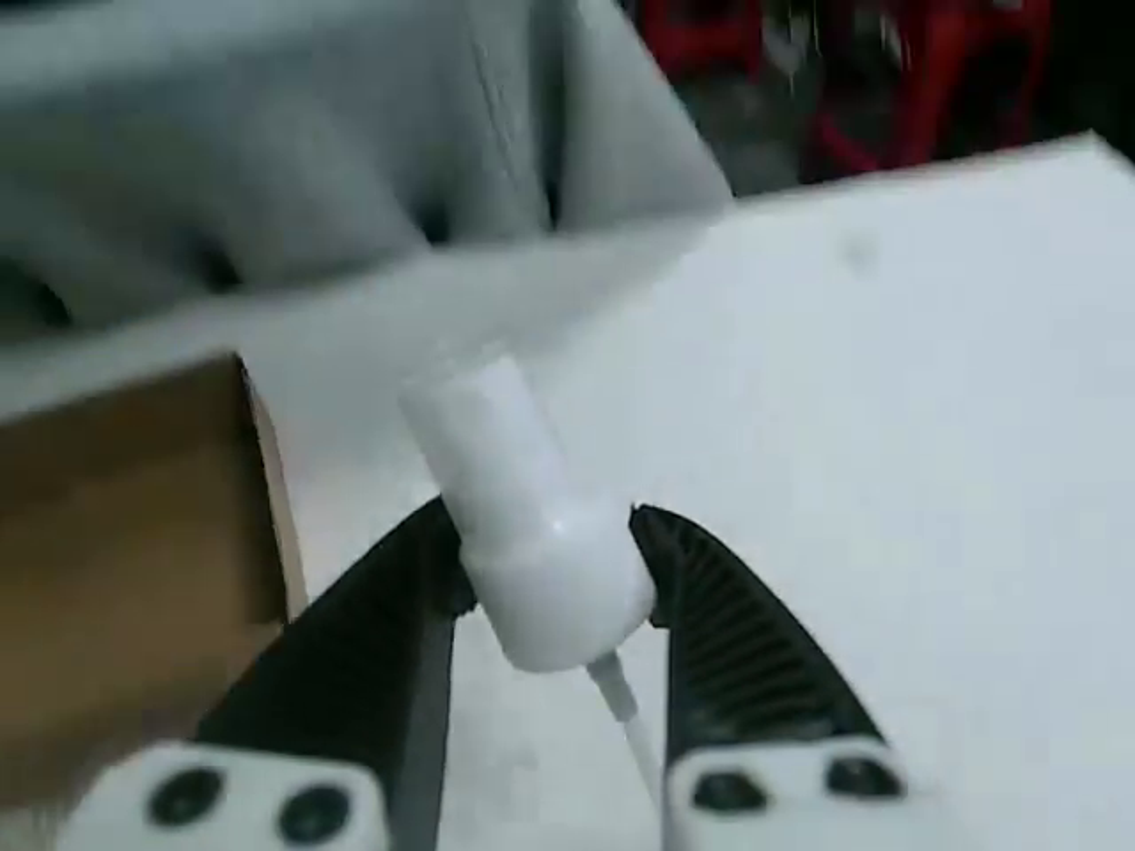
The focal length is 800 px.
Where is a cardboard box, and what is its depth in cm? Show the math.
Location: (151, 575)
Endpoints: (90, 397), (161, 734)
Span in the image = sqrt((161 - 90)**2 + (734 - 397)**2) = 344 px
Physical span ~ 14.8 cm
Depth = focal length * physical span / span in the image = 800 * 14.8 / 344 = 34.4 cm
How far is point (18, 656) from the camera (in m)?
0.338
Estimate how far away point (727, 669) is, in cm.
9.6
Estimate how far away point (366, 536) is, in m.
0.366
